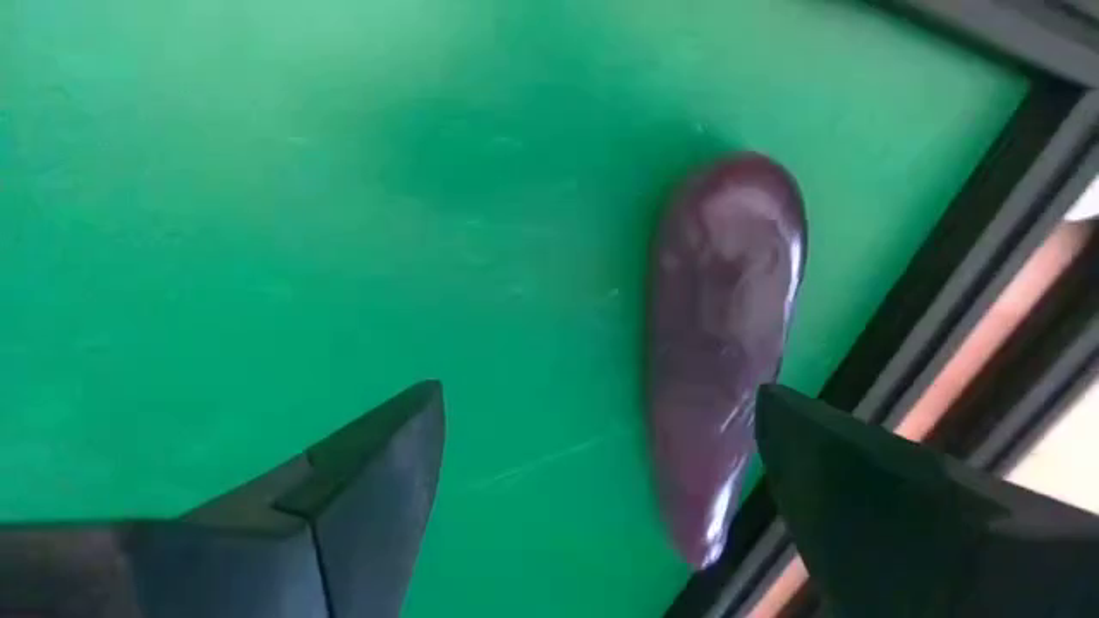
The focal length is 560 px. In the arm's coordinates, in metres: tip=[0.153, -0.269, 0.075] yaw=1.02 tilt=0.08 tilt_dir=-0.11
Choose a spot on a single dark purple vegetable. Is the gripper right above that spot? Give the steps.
Single dark purple vegetable: at (722, 344)
Spot straight below the gripper: (576, 265)
Error right in the image ≈ 0.039 m
Error up in the image ≈ -0.011 m
Image right, in the arm's axes = (cos(yaw), sin(yaw)) = (cos(1.02), sin(1.02)) = (0.523, 0.852)
Image up, in the arm's axes = (-sin(yaw), cos(yaw)) = (-0.852, 0.523)
Move = error right × image right + error up × image up = 0.039 × (0.523, 0.852) + (-0.011) × (-0.852, 0.523) = (0.030, 0.027) m
New position = tip + move = (0.153, -0.269) + (0.030, 0.027) = (0.183, -0.242) m
Distance to move = √(0.030² + 0.027²) = 0.040 m
Lined up (within 0.02 m)? 0.040 ≥ 0.02, so no
